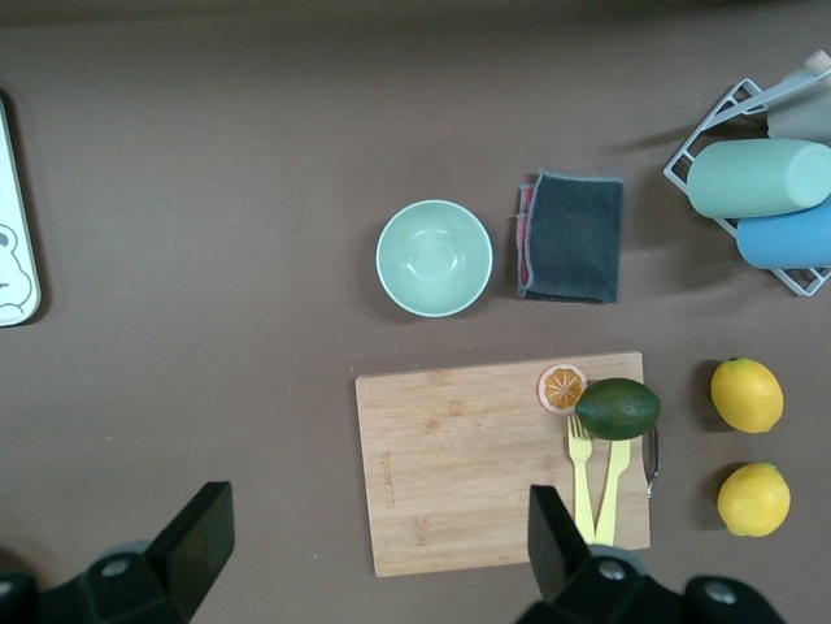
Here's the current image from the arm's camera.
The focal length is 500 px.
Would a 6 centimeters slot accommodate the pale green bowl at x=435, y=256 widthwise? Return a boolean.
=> false
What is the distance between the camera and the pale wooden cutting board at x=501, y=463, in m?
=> 0.580 meters
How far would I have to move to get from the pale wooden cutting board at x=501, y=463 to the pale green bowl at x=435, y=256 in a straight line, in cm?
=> 24.9 centimeters
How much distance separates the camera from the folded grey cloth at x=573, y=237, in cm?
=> 55.8 centimeters
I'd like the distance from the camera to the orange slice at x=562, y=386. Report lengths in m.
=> 0.572 meters
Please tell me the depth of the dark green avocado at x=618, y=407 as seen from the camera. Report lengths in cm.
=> 52.0 centimeters
